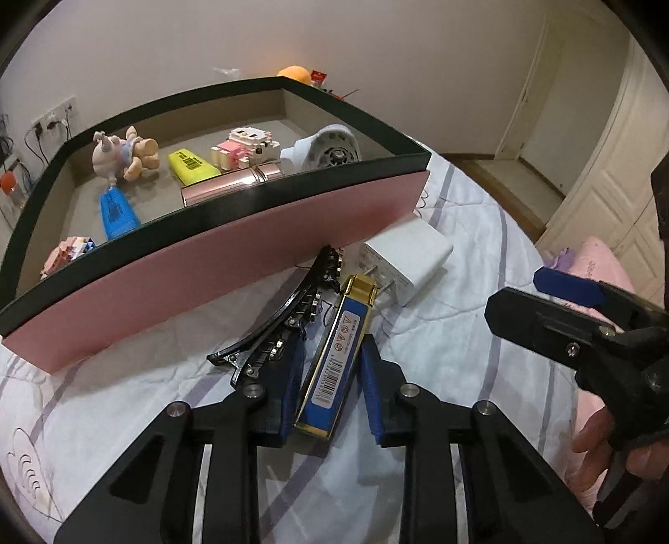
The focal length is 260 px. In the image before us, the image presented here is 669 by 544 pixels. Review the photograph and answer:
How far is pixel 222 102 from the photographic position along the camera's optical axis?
0.229m

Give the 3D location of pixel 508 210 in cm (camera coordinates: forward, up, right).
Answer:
(170.7, 54.0, 149.4)

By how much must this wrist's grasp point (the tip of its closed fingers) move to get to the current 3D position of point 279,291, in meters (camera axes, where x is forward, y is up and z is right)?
(0.006, 0.026, -0.026)

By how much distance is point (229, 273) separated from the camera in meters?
0.119

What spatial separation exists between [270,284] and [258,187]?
0.191ft

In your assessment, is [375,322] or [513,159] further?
[513,159]

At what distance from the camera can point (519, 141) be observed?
2.298 metres

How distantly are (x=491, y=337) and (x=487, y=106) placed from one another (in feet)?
8.260

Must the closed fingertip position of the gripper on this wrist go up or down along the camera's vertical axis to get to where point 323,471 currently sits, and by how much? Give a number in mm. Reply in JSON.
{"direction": "down", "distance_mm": 48}

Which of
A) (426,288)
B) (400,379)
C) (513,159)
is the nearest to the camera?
(400,379)

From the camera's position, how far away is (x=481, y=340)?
13.0 centimetres

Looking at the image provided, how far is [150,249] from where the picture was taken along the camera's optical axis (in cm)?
8.3

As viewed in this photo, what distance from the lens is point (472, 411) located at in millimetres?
65

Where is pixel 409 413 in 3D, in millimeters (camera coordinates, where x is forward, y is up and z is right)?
(69, -43, 25)

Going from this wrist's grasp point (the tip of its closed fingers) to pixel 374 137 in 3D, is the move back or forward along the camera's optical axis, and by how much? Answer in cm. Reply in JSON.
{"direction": "forward", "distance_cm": 4.4}

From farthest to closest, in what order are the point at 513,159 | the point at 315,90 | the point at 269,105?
the point at 513,159
the point at 269,105
the point at 315,90

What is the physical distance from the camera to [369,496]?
7.9 centimetres

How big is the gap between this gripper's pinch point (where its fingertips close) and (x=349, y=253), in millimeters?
58

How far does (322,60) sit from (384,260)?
123.9 centimetres

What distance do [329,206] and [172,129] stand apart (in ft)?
0.775

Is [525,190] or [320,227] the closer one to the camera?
[320,227]

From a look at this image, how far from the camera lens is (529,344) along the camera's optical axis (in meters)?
0.066

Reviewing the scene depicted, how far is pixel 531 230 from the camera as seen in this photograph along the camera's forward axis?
5.271 ft

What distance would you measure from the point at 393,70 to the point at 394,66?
0.023m

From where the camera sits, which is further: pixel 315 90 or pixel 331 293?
pixel 315 90

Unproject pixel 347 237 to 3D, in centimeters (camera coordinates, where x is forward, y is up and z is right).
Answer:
(15.6, 2.3, 1.1)

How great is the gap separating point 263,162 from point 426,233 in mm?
140
